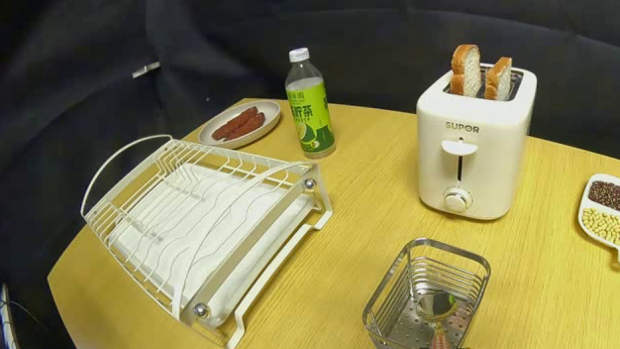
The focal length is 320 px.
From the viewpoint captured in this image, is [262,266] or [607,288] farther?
[262,266]

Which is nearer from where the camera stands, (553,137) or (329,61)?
(553,137)

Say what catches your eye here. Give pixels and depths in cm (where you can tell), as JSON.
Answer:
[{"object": "green bottle", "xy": [310, 104], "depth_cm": 50.8}, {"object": "white toaster", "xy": [474, 144], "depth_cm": 29.5}, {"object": "wooden table", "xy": [597, 330], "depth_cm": 18.2}, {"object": "wire basket", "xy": [427, 298]}, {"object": "white dish rack", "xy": [206, 226], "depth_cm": 48.8}]

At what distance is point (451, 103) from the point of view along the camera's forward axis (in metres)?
0.310

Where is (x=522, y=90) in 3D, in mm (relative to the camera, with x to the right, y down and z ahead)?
(240, -128, 320)

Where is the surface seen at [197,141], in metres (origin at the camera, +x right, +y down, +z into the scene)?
(-0.287, -0.100, 0.773)

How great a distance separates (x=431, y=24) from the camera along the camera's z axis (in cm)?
56.8

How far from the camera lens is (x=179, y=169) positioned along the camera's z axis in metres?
0.671

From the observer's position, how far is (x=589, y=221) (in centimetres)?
27.6

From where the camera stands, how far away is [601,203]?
28.9 cm

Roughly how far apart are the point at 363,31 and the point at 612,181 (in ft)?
1.979

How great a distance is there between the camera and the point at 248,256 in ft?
1.293

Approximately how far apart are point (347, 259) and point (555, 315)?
244 millimetres

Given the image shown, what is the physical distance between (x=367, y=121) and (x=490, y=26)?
32.9 cm

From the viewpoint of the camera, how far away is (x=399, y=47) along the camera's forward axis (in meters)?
0.642

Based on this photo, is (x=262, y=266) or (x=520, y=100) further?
(x=262, y=266)

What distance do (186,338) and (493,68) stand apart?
20.61 inches

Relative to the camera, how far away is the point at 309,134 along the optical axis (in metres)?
0.541
